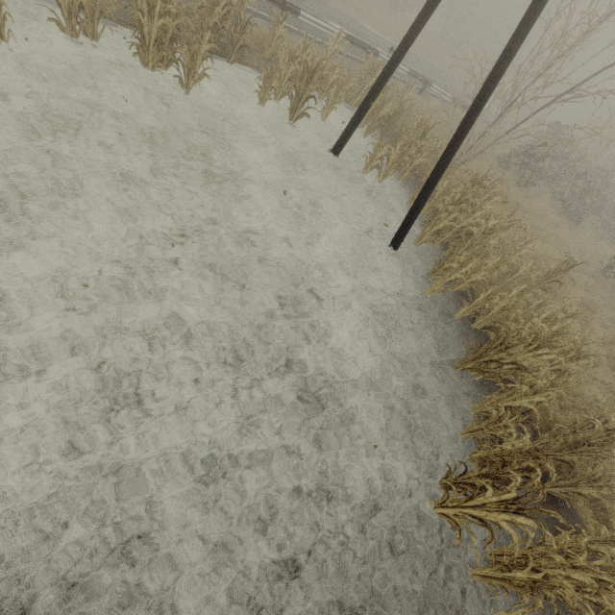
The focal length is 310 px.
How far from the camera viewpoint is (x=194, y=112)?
308 inches

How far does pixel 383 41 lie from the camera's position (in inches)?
803

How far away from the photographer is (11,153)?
5.01 metres

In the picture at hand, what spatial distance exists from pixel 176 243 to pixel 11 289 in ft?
7.63

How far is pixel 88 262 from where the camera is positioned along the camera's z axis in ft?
15.3

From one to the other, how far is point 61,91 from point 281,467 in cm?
823

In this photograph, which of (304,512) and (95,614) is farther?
(304,512)

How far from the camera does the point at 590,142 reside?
22344mm

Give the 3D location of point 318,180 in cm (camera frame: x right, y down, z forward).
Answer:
(31, -362, 874)

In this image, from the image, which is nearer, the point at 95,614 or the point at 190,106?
the point at 95,614

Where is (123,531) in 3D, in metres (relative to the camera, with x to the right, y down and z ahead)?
(-1.97, 2.40, 3.29)

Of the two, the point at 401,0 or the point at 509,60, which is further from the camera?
the point at 401,0

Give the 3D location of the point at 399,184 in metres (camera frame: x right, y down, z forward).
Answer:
(3.26, -4.39, 10.94)

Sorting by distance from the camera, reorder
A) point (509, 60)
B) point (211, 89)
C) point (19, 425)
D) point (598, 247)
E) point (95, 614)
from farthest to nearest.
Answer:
point (598, 247)
point (211, 89)
point (509, 60)
point (19, 425)
point (95, 614)

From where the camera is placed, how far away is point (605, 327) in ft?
40.6

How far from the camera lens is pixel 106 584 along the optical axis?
3035 mm

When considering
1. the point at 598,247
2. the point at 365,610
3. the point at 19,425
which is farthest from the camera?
the point at 598,247

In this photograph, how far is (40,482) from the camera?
3211mm

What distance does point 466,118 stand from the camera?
6.48 meters

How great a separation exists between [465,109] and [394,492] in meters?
25.0

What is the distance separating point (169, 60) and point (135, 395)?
8121mm

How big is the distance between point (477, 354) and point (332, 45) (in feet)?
39.3

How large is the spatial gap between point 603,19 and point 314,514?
15234mm
